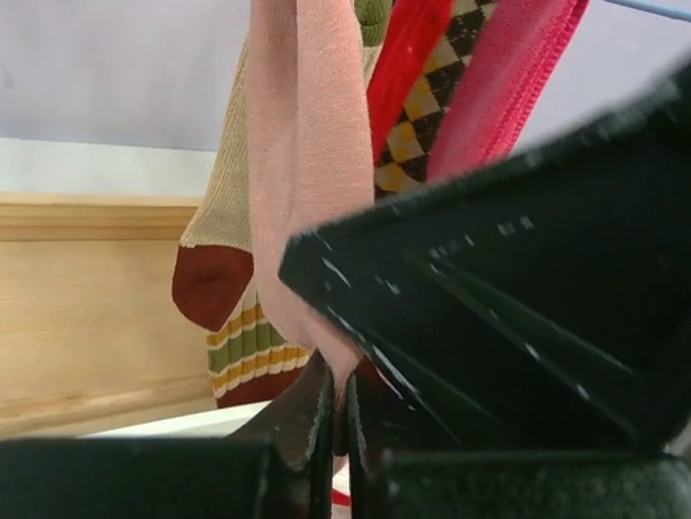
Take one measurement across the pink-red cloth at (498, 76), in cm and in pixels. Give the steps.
Physical size ≈ 4.4 cm
Edge pixels: (469, 64), (539, 93)
Size in pixels = √((539 - 469)² + (93 - 64)²) = 76 px
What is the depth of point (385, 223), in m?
0.10
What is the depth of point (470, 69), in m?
0.30
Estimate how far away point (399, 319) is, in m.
0.10
